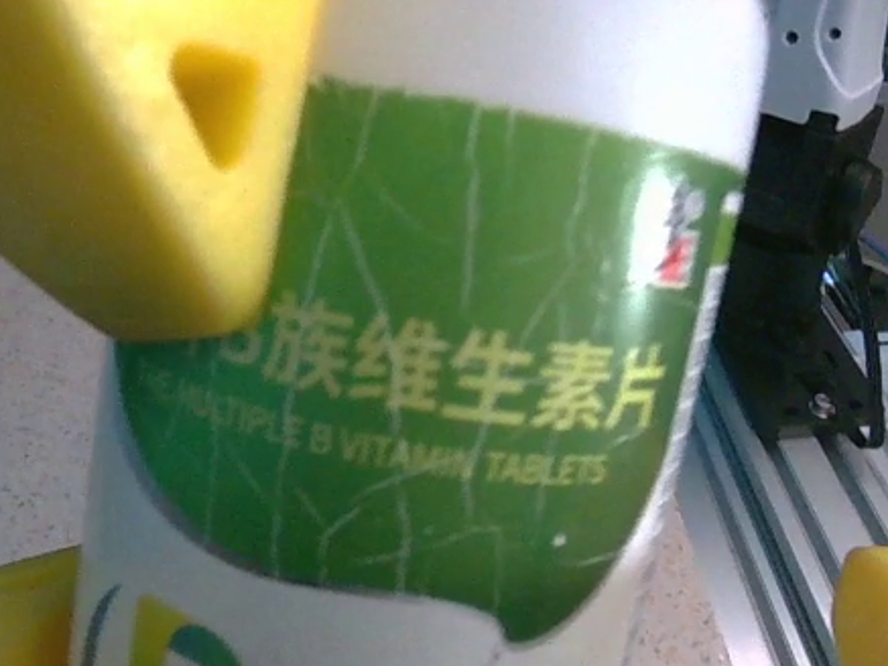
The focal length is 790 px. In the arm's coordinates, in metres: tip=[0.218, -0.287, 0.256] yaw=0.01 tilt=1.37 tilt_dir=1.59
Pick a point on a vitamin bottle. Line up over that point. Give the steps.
Vitamin bottle: pixel (484, 321)
Spot straight below the gripper: (494, 589)
Error right in the image ≈ 0.001 m
Error up in the image ≈ -0.011 m (measured parallel to the ground, though from here the point appears above the landing spot)
Image right, in the arm's axes = (cos(yaw), sin(yaw)) = (cos(0.01), sin(0.01)) = (1.000, 0.010)
Image up, in the arm's axes = (-sin(yaw), cos(yaw)) = (-0.010, 1.000)
Move = error right × image right + error up × image up = 0.001 × (1.000, 0.010) + (-0.011) × (-0.010, 1.000) = (0.001, -0.011) m
Target = tip + move = (0.218, -0.287) + (0.001, -0.011) = (0.219, -0.298) m
Length of the move = √(0.001² + (-0.011)²) = 0.011 m
Already lined up (within 0.02 m)? 0.011 < 0.02, so yes
